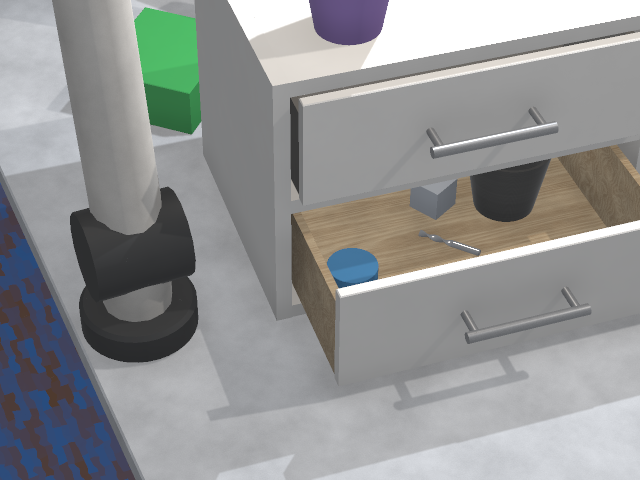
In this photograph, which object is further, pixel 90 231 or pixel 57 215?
pixel 57 215

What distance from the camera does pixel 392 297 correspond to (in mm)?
1393

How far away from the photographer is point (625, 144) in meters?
1.573

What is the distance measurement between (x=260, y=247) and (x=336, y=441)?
0.731 feet

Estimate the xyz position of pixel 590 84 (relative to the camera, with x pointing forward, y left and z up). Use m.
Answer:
(1.451, -0.250, 0.144)

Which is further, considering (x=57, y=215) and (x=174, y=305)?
(x=57, y=215)

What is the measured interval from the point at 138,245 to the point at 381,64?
275mm

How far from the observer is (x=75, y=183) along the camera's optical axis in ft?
5.548

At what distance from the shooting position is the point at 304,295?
1512mm

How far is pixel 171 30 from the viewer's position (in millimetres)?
1806

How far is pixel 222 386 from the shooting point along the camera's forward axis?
1.471m

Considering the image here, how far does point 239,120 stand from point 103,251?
19.6 cm

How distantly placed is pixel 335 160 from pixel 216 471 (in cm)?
29.7

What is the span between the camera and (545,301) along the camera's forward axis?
57.67 inches

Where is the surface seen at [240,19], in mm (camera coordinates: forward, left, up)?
(1422, 72, 200)

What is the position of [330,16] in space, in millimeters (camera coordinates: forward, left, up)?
(1372, -9, 196)

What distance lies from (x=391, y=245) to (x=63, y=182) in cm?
37.0

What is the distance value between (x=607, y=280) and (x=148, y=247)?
43.0 cm

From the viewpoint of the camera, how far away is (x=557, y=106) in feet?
4.774

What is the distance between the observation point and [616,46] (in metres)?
1.430

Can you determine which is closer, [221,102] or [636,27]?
[636,27]
